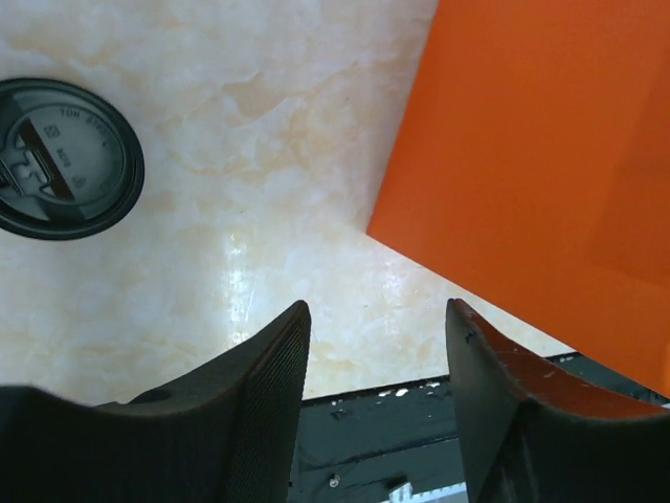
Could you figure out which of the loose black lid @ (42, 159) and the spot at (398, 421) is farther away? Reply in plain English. Between the loose black lid @ (42, 159) and the spot at (398, 421), the more distant from the lens is the spot at (398, 421).
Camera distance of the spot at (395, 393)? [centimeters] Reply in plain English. From the lens, the spot at (395, 393) is about 40.9 cm away.
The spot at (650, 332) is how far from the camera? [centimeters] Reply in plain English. Along the camera's viewing axis, the spot at (650, 332) is 14.6 cm out.
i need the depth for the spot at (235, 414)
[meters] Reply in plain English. The z-distance from the camera to the spot at (235, 414) is 0.071 m.
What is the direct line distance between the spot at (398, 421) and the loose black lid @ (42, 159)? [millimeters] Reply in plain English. A string stretched from the spot at (398, 421) to the loose black lid @ (42, 159) would measure 340 mm.
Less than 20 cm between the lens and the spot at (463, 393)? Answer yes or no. yes
